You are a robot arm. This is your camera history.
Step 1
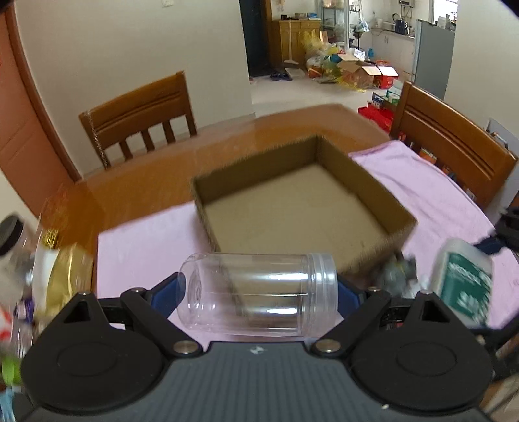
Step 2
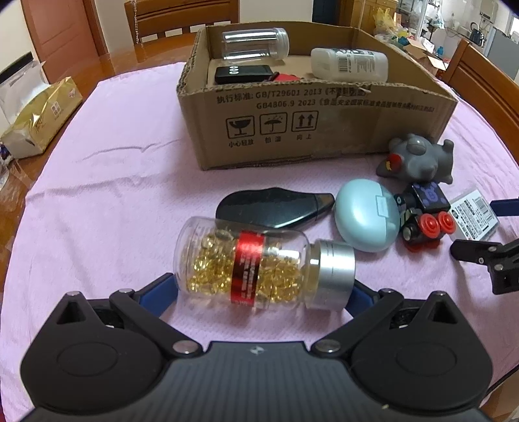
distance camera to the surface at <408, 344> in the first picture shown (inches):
2
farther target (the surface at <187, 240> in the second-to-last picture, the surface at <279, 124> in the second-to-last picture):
surface at <279, 124> in the second-to-last picture
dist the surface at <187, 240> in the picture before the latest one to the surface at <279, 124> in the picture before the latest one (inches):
16
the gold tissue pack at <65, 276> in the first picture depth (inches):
11
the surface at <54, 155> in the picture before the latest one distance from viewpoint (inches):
58
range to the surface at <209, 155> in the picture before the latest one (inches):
21
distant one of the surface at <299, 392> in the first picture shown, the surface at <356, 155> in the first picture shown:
surface at <356, 155> in the first picture shown
